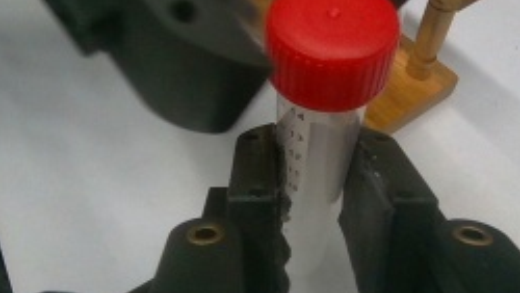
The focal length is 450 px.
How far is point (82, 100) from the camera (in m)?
0.266
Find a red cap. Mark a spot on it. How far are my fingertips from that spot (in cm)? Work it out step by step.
Where the fingertips would meet: pixel (303, 167), depth ≈ 11.2 cm
Red cap: pixel (331, 21), depth ≈ 5.6 cm
Forward = object depth − fingertip depth = 5.6 − 11.2 = -5.6 cm
Right of the fingertips ≈ -0.1 cm
Down from the fingertips ≈ -2.1 cm
Total distance = √(forward² + right² + down²) = √((-5.6)² + (-0.1)² + (-2.1)²) = 6.0 cm
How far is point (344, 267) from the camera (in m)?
0.208
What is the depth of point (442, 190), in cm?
23.2
